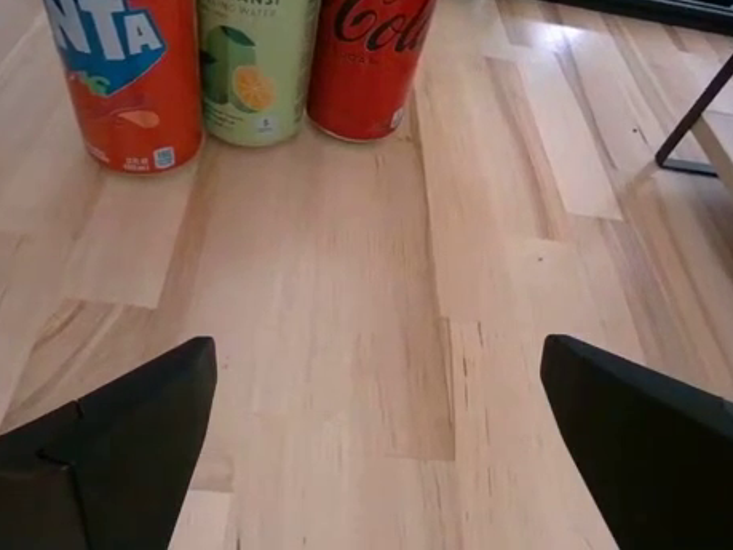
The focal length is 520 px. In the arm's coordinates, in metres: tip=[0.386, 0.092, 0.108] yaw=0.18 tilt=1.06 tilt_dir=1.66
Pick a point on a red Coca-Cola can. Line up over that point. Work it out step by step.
Red Coca-Cola can: at (377, 5)
Where the gripper would land: (314, 509)
Gap right in the picture: about 0.013 m
Gap up in the picture: about 0.215 m
Picture right, in the arm's axes = (cos(yaw), sin(yaw)) = (cos(0.18), sin(0.18)) = (0.984, 0.179)
Picture up, in the arm's axes = (-sin(yaw), cos(yaw)) = (-0.179, 0.984)
Move = gap right * picture right + gap up * picture up = 0.013 * (0.984, 0.179) + 0.215 * (-0.179, 0.984) = (-0.026, 0.214) m
Target = tip + move = (0.386, 0.092) + (-0.026, 0.214) = (0.360, 0.306) m
Length of the move = sqrt((-0.026)^2 + 0.214^2) = 0.216 m
Lined up to begin with (within 0.02 m)? 0.216 >= 0.02, so no
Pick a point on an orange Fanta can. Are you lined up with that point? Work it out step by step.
Orange Fanta can: at (122, 15)
Where the gripper would land: (314, 509)
Gap right in the picture: about -0.099 m
Gap up in the picture: about 0.160 m
Picture right, in the arm's axes = (cos(yaw), sin(yaw)) = (cos(0.18), sin(0.18)) = (0.984, 0.179)
Picture up, in the arm's axes = (-sin(yaw), cos(yaw)) = (-0.179, 0.984)
Move = gap right * picture right + gap up * picture up = -0.099 * (0.984, 0.179) + 0.160 * (-0.179, 0.984) = (-0.126, 0.140) m
Target = tip + move = (0.386, 0.092) + (-0.126, 0.140) = (0.260, 0.232) m
Length of the move = sqrt((-0.126)^2 + 0.140^2) = 0.188 m
Lined up (within 0.02 m)? 0.188 >= 0.02, so no
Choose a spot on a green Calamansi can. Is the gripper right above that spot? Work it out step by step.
Green Calamansi can: at (256, 8)
Where the gripper would land: (314, 509)
Gap right in the picture: about -0.047 m
Gap up in the picture: about 0.196 m
Picture right, in the arm's axes = (cos(yaw), sin(yaw)) = (cos(0.18), sin(0.18)) = (0.984, 0.179)
Picture up, in the arm's axes = (-sin(yaw), cos(yaw)) = (-0.179, 0.984)
Move = gap right * picture right + gap up * picture up = -0.047 * (0.984, 0.179) + 0.196 * (-0.179, 0.984) = (-0.081, 0.184) m
Target = tip + move = (0.386, 0.092) + (-0.081, 0.184) = (0.305, 0.276) m
Length of the move = sqrt((-0.081)^2 + 0.184^2) = 0.201 m
Lined up (within 0.02 m)? 0.201 >= 0.02, so no
